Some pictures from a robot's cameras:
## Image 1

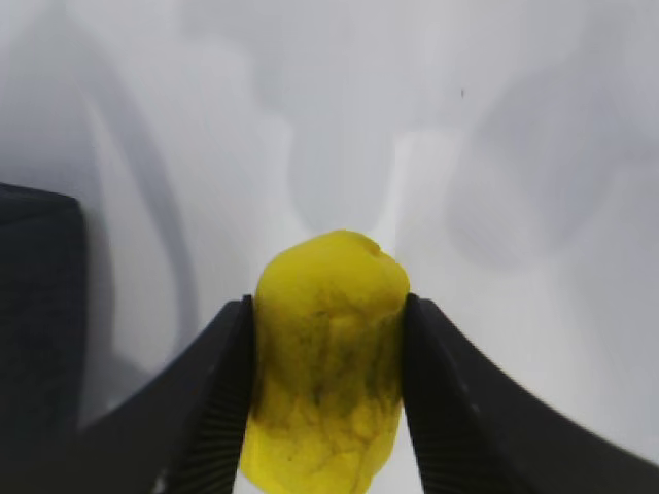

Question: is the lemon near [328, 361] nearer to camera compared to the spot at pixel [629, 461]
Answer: nope

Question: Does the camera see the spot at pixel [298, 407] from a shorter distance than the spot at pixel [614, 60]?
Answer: yep

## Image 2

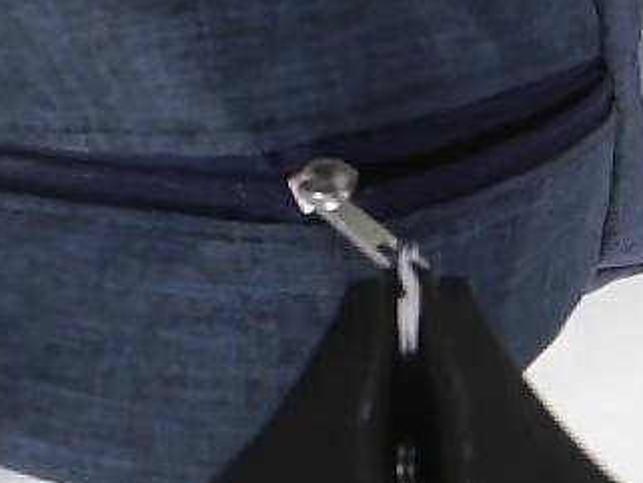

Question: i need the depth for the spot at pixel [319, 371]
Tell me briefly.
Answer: It's about 9.5 cm away.

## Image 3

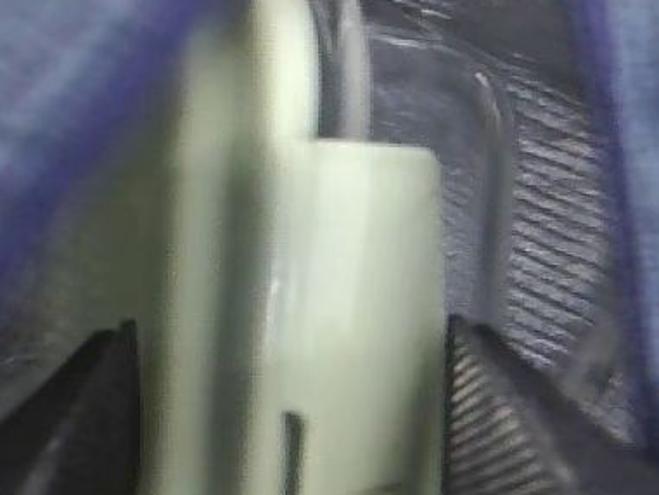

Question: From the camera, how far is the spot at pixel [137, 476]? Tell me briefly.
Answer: It's roughly 11.7 cm from the lens.

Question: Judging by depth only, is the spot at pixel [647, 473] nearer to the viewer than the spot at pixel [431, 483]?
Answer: yep

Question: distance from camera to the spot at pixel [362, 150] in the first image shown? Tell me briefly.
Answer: Estimated at 22.0 cm.

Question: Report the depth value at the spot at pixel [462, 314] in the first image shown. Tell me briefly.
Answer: About 21.5 cm from the camera.

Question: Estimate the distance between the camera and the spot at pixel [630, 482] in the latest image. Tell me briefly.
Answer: It's roughly 8.1 cm from the lens.

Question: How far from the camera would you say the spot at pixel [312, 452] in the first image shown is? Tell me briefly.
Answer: Depth: 10.2 cm.

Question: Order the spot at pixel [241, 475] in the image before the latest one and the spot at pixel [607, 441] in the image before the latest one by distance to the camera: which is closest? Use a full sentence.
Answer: The spot at pixel [241, 475] in the image before the latest one is nearer.

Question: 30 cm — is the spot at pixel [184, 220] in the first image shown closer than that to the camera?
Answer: yep

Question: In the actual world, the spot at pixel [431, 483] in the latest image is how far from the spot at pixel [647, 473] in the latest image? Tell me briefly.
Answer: That's roughly 3.9 cm.

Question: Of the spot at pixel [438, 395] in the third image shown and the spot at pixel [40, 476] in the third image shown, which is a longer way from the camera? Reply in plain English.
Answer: The spot at pixel [438, 395] in the third image shown, by depth.

